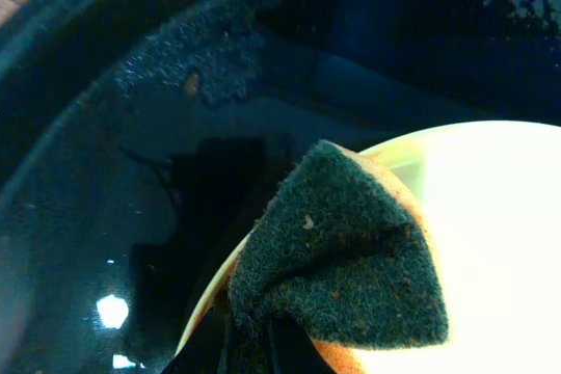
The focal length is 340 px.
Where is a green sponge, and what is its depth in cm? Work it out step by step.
Position in the image: (336, 268)
Edge pixels: (237, 266), (423, 235)
Apparent size = √((423 - 237)² + (266 - 235)²) = 189 px
Actual size ≈ 4.6 cm
Distance = focal length · actual size / apparent size = 340 · 4.6 / 189 = 8.3 cm
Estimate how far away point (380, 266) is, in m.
0.08
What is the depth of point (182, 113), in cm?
10.2
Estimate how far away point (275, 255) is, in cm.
8.2
